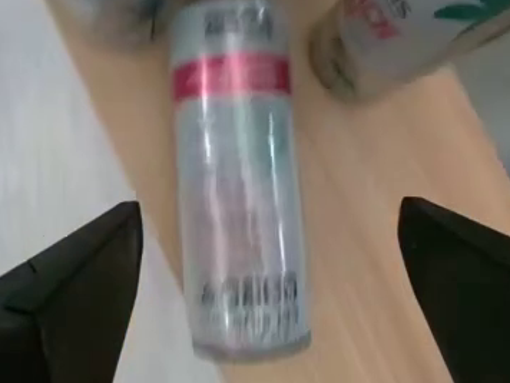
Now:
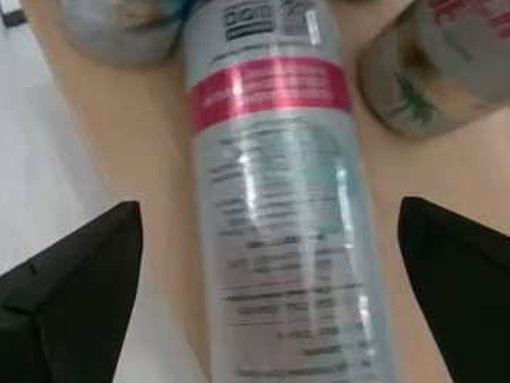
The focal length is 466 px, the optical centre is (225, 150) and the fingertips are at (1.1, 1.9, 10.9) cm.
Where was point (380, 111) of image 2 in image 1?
[325, 80]
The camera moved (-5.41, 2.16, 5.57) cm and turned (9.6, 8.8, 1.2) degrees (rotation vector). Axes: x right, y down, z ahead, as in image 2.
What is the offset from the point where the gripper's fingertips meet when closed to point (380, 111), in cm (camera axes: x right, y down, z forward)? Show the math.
Match in image 1: (325, 80)
Lens distortion: small
Corrected for the turn = (325, 80) rotated by (-9.6, -8.8, -1.2) degrees = (250, 158)
Parallax in x = 250 - 380 = -130 px
Pixels from centre = 250 - 225 = 25 px
Depth = (focal length * move right - pixels from centre * move ahead) / parallax = (466 * (-5.41) - 25 * 5.57) / (-130) = (-2521.06 - 139.25) / (-130) = -2660.31 / (-130) = 20.5 cm
Right of the camera = (x - centre x) * depth / focal length = (380 - 225) * 20.5 / 466 = 6.8 cm
Down from the camera = (y - centre y) * depth / focal length = (111 - 150) * 20.5 / 466 = -1.7 cm
From the fingertips = (right, down, depth) - fingertips = (6.8, -1.7, 20.5) - (1.1, 1.9, 10.9) = (5.7, -3.6, 9.6) cm
Is that point where the fingertips would close? no
